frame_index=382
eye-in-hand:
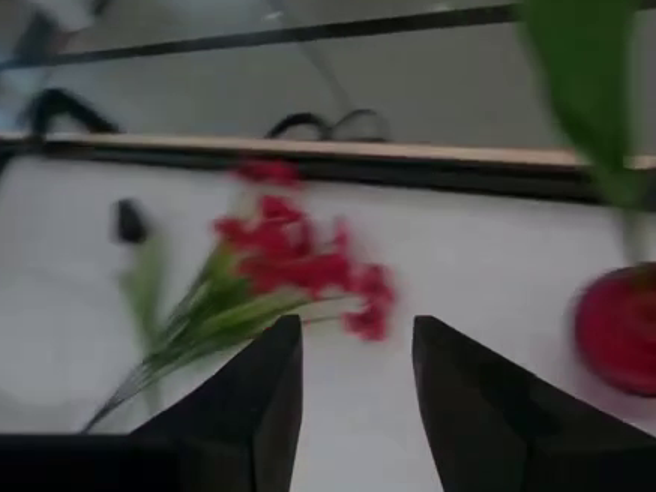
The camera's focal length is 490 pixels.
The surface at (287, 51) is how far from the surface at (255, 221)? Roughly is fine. Roughly 1.7m.
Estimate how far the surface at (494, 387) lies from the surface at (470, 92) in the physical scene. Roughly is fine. Roughly 1.5m.
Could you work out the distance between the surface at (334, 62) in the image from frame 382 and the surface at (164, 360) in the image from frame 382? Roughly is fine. Roughly 1.5m.
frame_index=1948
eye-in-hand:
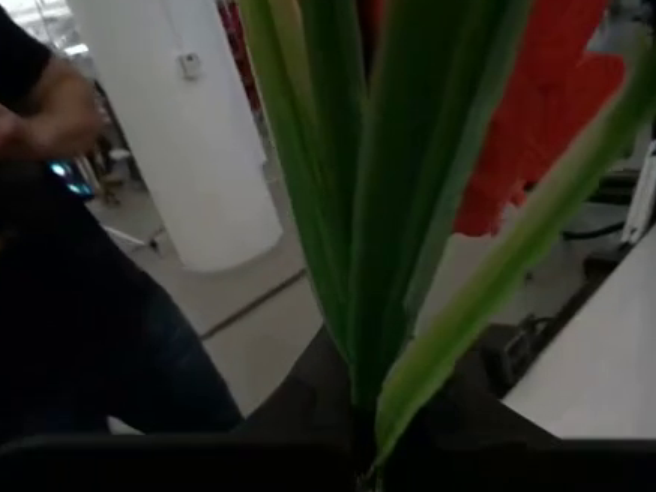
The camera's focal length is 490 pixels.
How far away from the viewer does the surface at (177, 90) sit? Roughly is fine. Roughly 2.4m.
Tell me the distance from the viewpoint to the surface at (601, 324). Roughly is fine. Roughly 0.6m.
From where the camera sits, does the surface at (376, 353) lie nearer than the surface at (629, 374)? Yes.
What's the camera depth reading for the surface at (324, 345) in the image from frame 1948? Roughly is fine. Roughly 0.1m.
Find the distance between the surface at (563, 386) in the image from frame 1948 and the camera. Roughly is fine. Roughly 0.5m.
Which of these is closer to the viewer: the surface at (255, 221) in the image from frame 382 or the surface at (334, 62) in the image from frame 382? The surface at (255, 221) in the image from frame 382.
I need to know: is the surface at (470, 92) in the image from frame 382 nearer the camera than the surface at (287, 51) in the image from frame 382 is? Yes.
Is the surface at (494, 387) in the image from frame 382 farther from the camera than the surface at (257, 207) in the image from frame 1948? No.
